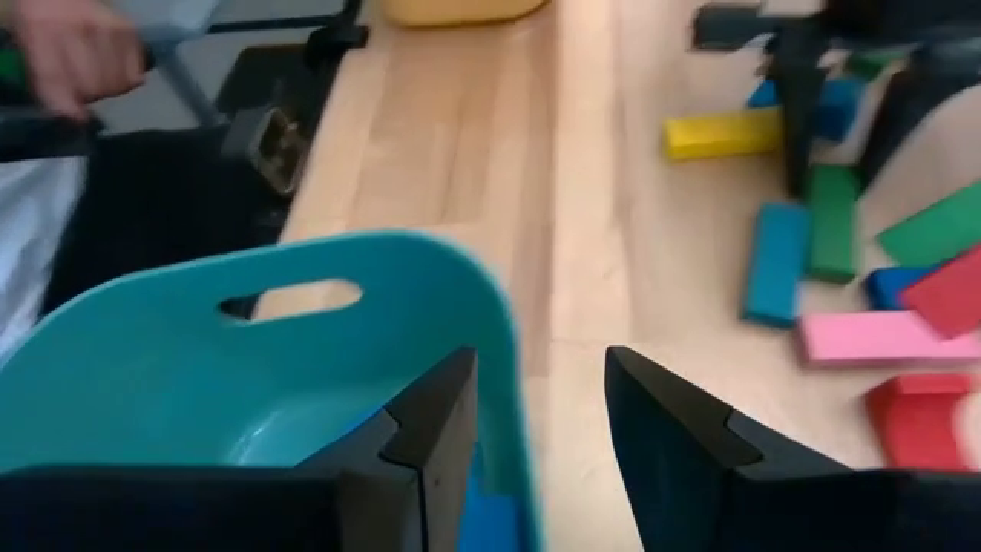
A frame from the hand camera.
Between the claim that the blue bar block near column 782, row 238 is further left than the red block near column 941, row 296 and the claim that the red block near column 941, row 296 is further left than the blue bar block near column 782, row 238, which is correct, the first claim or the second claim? the first claim
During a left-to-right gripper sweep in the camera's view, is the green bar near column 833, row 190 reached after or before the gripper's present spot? after
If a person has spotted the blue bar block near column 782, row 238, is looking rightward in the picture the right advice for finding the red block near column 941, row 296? yes
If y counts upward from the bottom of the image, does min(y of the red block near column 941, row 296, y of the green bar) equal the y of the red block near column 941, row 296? yes
